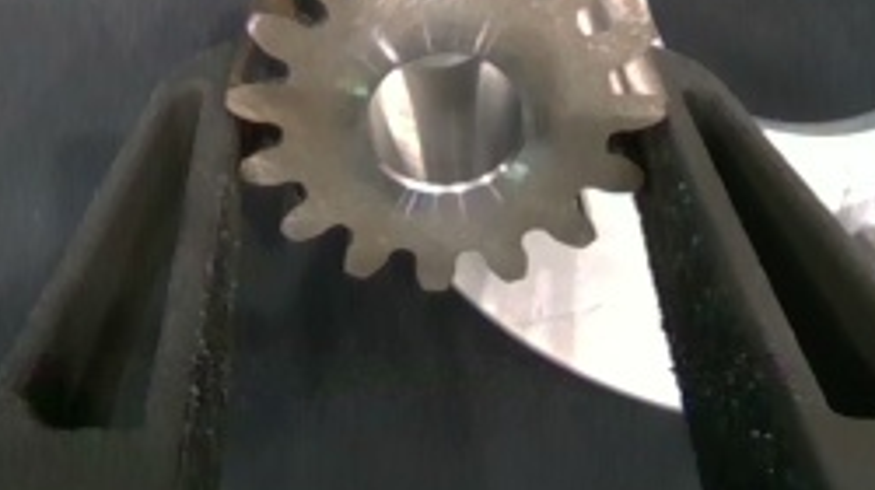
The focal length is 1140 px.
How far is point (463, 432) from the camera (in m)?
0.179
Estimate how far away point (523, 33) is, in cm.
10.3
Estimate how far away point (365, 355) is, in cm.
17.7
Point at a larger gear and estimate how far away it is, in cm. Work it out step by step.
Location: (456, 29)
Edges: (265, 10), (635, 129)
Size in pixels = √((635 − 265)² + (129 − 10)²) = 389 px
Real size ≈ 3.6 cm
Distance from the camera = focal length × real size ÷ size in pixels = 1140 × 3.6 ÷ 389 = 10.6 cm
